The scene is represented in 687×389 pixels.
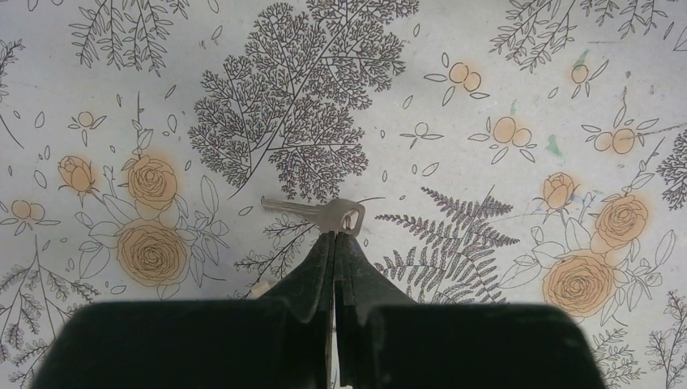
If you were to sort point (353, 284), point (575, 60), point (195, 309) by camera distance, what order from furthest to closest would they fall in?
point (575, 60)
point (353, 284)
point (195, 309)

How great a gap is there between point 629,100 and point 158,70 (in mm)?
231

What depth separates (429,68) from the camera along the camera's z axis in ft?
0.547

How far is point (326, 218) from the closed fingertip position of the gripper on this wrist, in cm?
3.7

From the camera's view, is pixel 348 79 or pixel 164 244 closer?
pixel 348 79

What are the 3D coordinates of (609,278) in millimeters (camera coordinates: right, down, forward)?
(147, 45, 192)

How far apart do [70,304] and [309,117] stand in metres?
0.175

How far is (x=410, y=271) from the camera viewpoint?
192mm

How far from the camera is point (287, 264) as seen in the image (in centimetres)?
19.1

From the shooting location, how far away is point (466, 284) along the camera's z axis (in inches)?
7.61

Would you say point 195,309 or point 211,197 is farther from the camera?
point 211,197

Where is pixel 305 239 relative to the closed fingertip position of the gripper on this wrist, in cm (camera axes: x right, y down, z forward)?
(-1.9, 0.3, 3.9)

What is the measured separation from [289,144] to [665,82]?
0.610 ft

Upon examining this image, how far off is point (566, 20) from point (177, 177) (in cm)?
20.5

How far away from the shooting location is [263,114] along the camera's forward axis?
17.3 cm

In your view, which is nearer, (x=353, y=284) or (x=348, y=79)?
(x=353, y=284)

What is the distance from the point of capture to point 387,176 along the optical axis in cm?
17.9

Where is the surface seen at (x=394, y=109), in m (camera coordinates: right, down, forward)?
(0.024, -0.044, 0.171)

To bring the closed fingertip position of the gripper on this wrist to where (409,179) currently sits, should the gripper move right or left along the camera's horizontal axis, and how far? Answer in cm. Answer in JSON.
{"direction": "right", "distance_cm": 3.5}

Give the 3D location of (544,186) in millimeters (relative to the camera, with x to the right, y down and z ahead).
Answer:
(103, -6, 180)

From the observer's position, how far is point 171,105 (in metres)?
0.172

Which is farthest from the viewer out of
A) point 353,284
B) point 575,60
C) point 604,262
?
point 604,262

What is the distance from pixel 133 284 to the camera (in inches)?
7.68

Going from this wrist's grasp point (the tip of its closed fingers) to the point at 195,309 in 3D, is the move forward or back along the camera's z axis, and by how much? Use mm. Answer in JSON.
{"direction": "back", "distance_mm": 117}

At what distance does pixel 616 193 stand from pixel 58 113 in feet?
0.949

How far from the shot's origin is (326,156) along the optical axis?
177 mm

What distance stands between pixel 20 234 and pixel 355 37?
0.681ft
